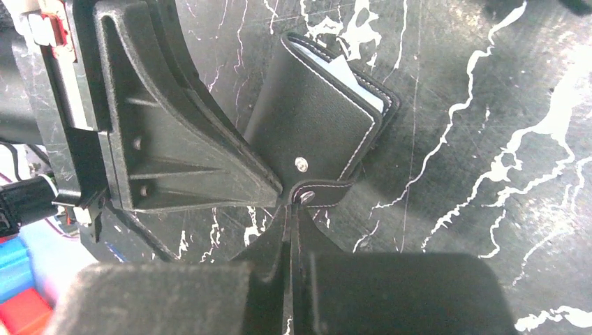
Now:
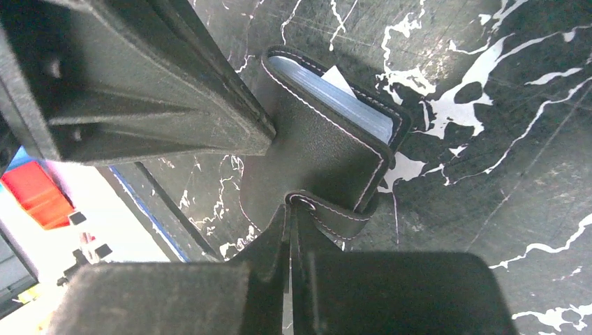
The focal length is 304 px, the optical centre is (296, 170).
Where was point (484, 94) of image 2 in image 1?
[370, 13]
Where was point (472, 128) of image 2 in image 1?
[373, 39]
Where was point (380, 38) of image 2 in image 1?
[299, 9]
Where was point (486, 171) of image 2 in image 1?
[396, 66]
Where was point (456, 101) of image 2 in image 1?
[357, 26]
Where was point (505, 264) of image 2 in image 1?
[444, 139]
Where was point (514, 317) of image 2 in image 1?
on the gripper
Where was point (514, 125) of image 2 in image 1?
[396, 24]
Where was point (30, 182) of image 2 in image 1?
[24, 310]
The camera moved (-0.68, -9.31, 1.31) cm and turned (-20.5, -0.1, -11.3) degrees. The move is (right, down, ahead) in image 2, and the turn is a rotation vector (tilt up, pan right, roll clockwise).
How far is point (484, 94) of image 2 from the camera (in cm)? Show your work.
Match in image 1: (370, 13)
Lens distortion: small
Without the rotation = (370, 13) rotated by (20.5, 0.1, 11.3) degrees = (445, -138)
Shift in y = -138 - 94 = -232 px
Pixels from centre = -138 - 170 = -308 px
Depth = (focal length * move down - pixels from centre * move ahead) / shift = (304 * (-9.31) - (-308) * 1.31) / (-232) = (-2830.24 - (-403.48)) / (-232) = -2426.76 / (-232) = 10.5 cm
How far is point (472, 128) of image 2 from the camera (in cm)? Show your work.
Match in image 1: (373, 39)
Lens distortion: small
Without the rotation = (373, 39) rotated by (20.5, 0.1, 11.3) degrees = (436, -96)
Shift in y = -96 - 128 = -224 px
Pixels from centre = -96 - 170 = -266 px
Depth = (focal length * move down - pixels from centre * move ahead) / shift = (304 * (-9.31) - (-266) * 1.31) / (-224) = (-2830.24 - (-348.46)) / (-224) = -2481.78 / (-224) = 11.1 cm
